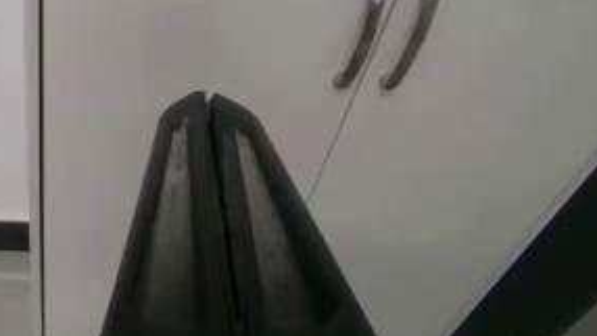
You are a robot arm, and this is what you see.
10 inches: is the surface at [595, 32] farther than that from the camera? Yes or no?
Yes
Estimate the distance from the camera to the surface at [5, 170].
34.9 inches
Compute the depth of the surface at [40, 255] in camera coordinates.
23.3 inches
